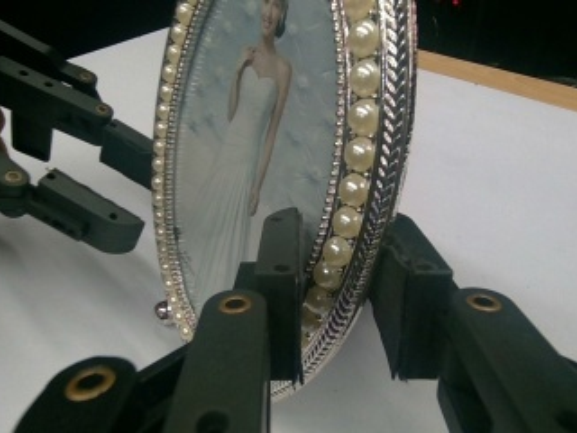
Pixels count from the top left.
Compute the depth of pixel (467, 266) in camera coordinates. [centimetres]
21.5 centimetres
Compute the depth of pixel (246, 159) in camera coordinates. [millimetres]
142 millimetres
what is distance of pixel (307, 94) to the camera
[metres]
0.105 metres
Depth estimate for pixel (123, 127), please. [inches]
7.4 inches
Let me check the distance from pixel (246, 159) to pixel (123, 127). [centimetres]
8.2 centimetres
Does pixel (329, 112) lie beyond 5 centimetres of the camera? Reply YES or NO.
YES
